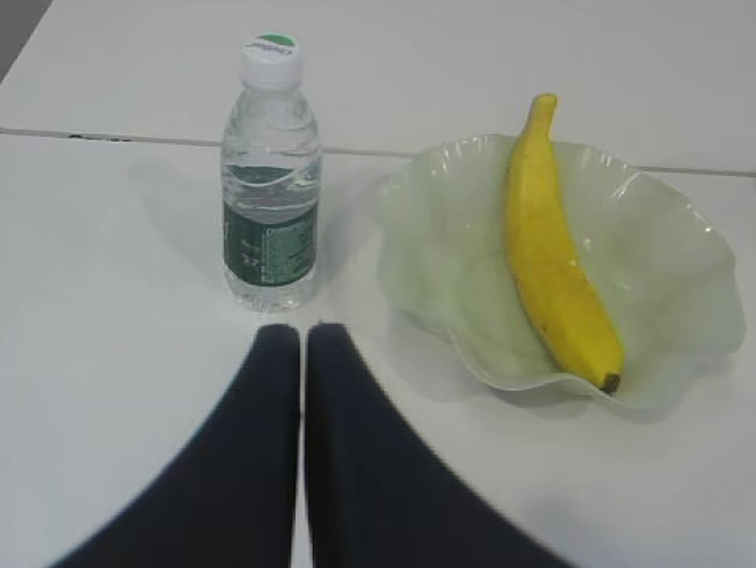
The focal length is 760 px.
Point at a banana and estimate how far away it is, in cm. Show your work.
Position in the image: (553, 251)
Opposite edges: (507, 262), (576, 244)
Span in pixels = √((576 - 507)² + (262 - 244)²) = 71 px
True span ≈ 4.3 cm
Distance from the camera = focal length · true span / span in pixels = 760 · 4.3 / 71 = 46.0 cm
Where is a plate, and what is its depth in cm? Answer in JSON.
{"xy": [699, 298], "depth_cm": 44.3}
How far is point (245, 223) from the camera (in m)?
0.427
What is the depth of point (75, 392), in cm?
43.2
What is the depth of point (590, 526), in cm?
38.0
